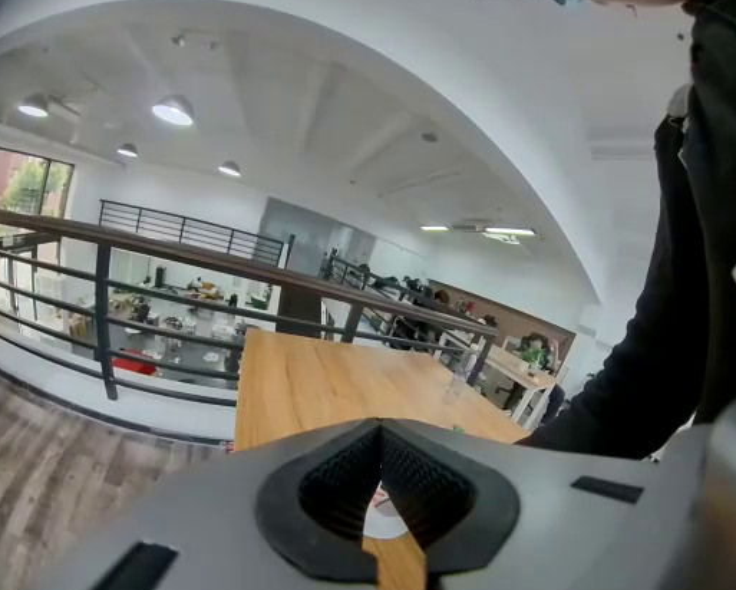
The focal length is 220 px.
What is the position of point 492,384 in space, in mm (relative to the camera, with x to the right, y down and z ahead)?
(2122, 1493, 3174)

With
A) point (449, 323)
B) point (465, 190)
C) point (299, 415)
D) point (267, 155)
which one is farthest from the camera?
point (267, 155)

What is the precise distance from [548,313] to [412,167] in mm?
4226

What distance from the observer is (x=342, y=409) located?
53.5 cm

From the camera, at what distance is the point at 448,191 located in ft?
14.54

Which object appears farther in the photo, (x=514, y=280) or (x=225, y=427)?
(x=514, y=280)

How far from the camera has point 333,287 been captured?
1.03 m

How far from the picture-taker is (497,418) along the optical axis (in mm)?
706

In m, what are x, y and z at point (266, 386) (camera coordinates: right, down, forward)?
(-0.271, 0.237, 0.517)

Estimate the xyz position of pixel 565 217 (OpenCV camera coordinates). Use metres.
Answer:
(1.842, -0.780, 1.564)

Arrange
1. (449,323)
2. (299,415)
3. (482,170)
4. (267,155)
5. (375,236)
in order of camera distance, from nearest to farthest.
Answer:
(299,415) < (449,323) < (482,170) < (267,155) < (375,236)

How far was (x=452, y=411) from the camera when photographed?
68.6 cm

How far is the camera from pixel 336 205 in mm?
5947

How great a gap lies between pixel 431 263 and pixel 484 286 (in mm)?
2097

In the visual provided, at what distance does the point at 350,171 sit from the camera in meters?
5.40

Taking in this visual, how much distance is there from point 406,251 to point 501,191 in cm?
360.8

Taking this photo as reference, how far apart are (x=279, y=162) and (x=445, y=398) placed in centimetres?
628.7

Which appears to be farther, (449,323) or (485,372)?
(485,372)

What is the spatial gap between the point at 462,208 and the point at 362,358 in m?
5.20

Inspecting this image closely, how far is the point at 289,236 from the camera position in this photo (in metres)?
6.05

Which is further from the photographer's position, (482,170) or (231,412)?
(482,170)

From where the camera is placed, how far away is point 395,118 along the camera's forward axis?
298.5 centimetres

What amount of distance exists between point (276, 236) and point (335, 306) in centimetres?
268.0
